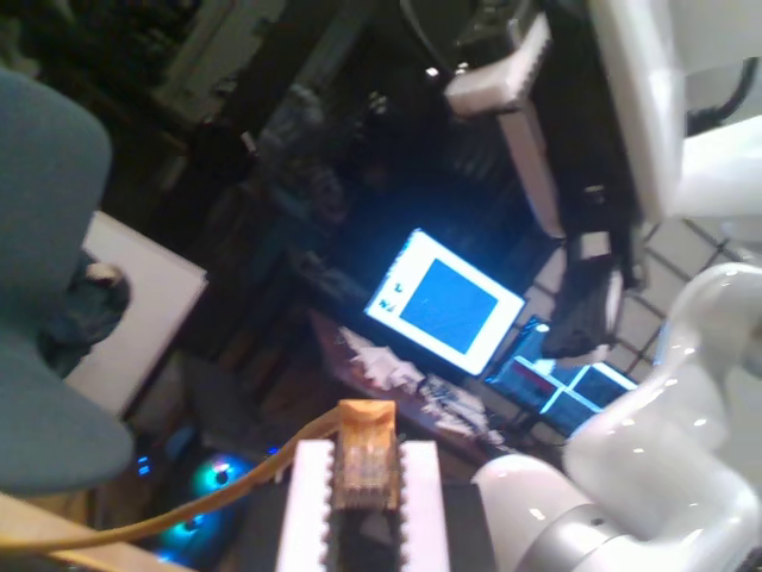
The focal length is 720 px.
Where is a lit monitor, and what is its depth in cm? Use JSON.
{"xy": [443, 300], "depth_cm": 224.8}
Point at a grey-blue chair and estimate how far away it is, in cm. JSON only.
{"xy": [42, 298], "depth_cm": 148.6}
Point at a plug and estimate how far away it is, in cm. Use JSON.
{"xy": [363, 459], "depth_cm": 12.5}
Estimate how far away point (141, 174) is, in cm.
256.1
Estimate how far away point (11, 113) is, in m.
1.243
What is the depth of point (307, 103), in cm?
275.0
